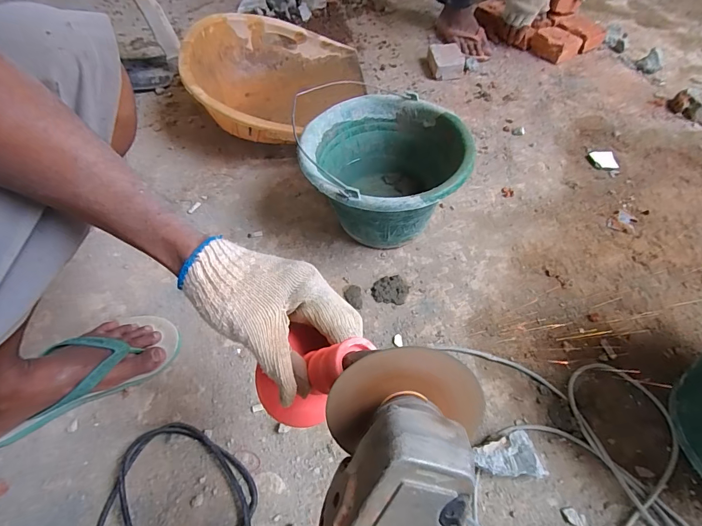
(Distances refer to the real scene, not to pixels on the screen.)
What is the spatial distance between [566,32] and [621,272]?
660mm

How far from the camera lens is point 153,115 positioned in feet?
2.850

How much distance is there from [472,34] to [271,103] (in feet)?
1.762

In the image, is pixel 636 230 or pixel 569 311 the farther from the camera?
pixel 636 230

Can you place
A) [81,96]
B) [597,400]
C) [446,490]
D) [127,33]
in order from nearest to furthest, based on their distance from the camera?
[446,490] < [81,96] < [597,400] < [127,33]

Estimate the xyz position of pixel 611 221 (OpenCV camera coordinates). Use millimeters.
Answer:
(475, -76, 695)

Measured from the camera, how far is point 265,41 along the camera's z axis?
895 mm

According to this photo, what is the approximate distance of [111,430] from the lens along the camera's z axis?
1.664ft

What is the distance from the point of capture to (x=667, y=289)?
0.623 m

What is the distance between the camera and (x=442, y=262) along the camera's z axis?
662 mm

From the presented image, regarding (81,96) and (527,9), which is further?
(527,9)

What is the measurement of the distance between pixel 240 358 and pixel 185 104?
0.641m

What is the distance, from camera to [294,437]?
0.514 m

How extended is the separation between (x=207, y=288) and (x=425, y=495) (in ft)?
0.657

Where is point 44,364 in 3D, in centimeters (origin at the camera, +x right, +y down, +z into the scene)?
(-39.1, 13.0, 48.6)

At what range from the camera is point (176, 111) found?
34.41 inches

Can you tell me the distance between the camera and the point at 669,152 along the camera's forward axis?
30.96 inches

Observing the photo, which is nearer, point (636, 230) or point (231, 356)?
point (231, 356)

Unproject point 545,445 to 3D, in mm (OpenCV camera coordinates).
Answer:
(255, 240, 500)

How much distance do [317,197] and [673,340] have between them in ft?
2.058

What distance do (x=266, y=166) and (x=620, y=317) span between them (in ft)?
2.264

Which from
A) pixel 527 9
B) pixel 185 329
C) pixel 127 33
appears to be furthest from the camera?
pixel 127 33

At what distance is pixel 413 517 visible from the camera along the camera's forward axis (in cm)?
17.1
